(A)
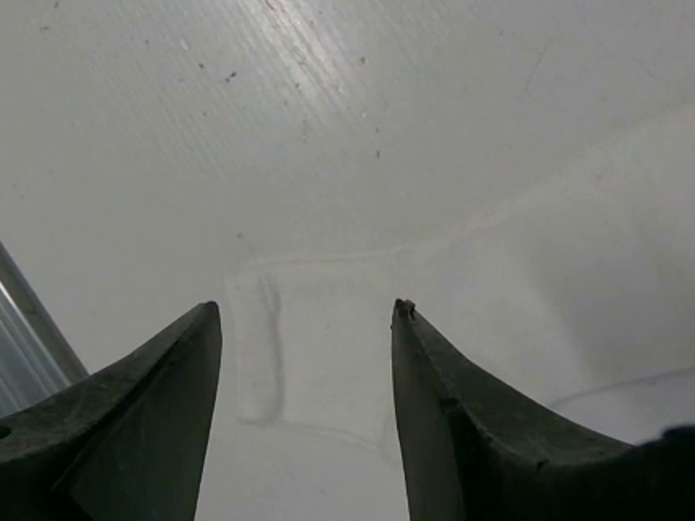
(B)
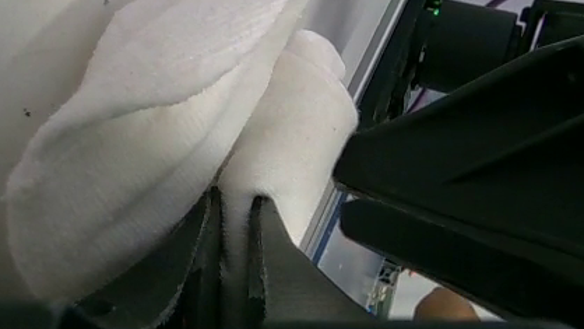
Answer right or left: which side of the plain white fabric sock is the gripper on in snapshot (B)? Right
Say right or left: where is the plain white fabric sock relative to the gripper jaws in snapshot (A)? Right
